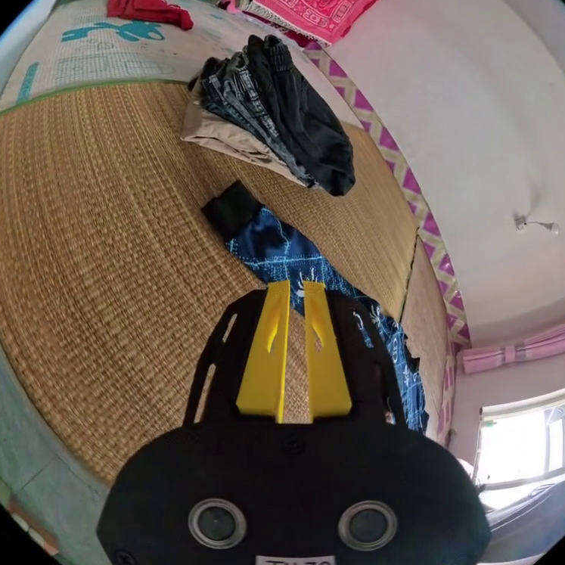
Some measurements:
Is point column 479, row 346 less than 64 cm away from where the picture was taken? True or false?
False.
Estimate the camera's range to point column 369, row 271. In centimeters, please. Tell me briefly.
Roughly 62.9 cm from the viewpoint.
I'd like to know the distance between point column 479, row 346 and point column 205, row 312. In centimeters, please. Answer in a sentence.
My estimate is 258.9 cm.
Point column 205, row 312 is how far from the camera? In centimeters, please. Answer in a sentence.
Point column 205, row 312 sits about 27.8 cm away.
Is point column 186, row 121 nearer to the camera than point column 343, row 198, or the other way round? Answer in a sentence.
The closer one is point column 186, row 121.
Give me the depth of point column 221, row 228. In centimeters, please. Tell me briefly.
Looks like 30.9 cm.
